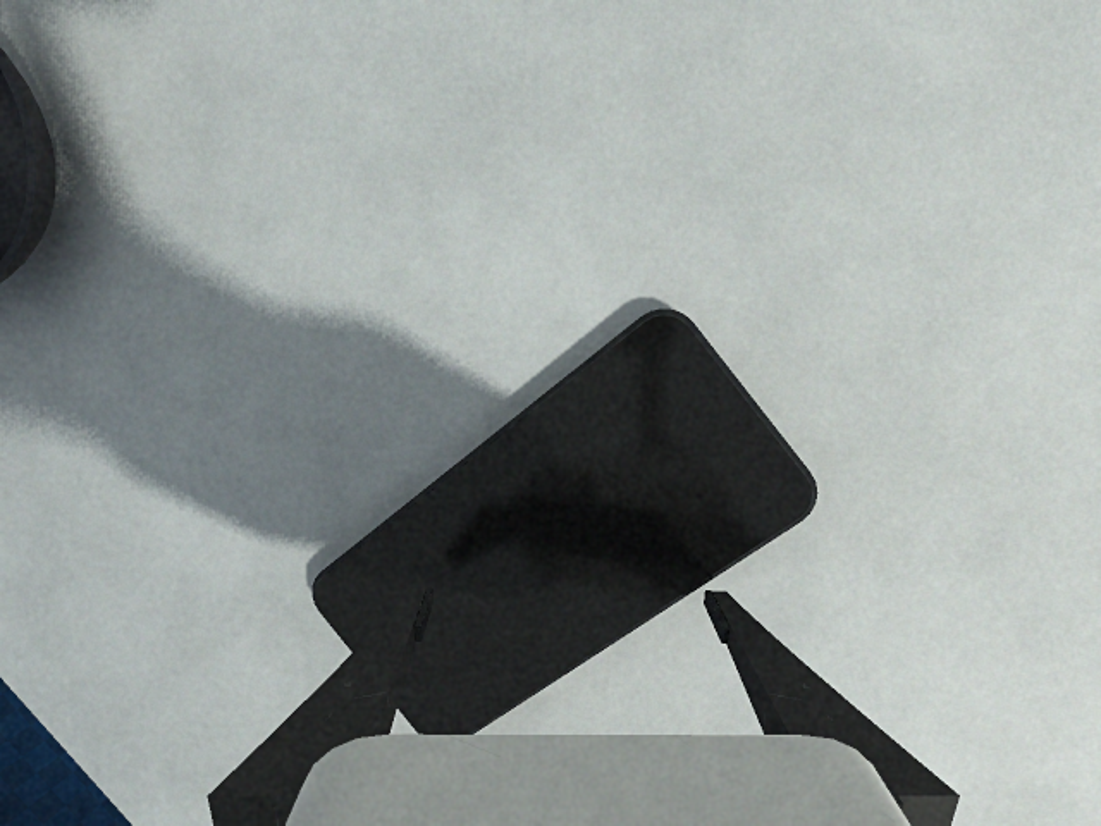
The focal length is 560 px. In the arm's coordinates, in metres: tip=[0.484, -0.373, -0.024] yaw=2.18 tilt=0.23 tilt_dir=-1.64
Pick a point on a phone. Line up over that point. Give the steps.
Phone: at (573, 525)
Going straight down, the gripper lands at: (571, 586)
Error right in the image ≈ 0.000 m
Error up in the image ≈ 0.021 m
Image right, in the arm's axes = (cos(yaw), sin(yaw)) = (cos(2.18), sin(2.18)) = (-0.572, 0.820)
Image up, in the arm's axes = (-sin(yaw), cos(yaw)) = (-0.820, -0.572)
Move = error right × image right + error up × image up = 0.000 × (-0.572, 0.820) + 0.021 × (-0.820, -0.572) = (-0.017, -0.012) m
Goal = tip + move = (0.484, -0.373) + (-0.017, -0.012) = (0.467, -0.385) m
Length of the move = √((-0.017)² + (-0.012)²) = 0.021 m
Lined up before the move (within 0.02 m)? 0.021 ≥ 0.02, so no
